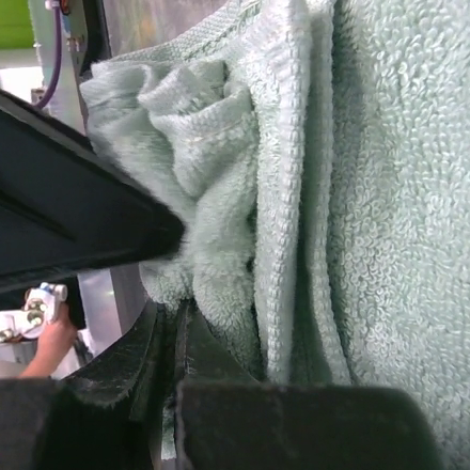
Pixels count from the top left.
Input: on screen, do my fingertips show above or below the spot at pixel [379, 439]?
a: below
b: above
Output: b
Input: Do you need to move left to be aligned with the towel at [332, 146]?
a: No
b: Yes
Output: a
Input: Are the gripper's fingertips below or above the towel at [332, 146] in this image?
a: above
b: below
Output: b
